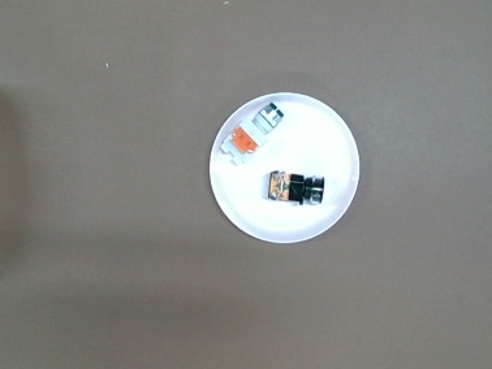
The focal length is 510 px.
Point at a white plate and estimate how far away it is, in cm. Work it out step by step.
Pixel: (311, 144)
Endpoints: (284, 92), (284, 242)
Size in the image = 242 - 92 = 150 px
Physical size ≈ 18.4 cm
Distance from the camera = focal length × physical size / size in the image = 510 × 18.4 / 150 = 62.6 cm
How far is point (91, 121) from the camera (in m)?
0.637
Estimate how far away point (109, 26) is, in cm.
62.2
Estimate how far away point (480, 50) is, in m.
0.608
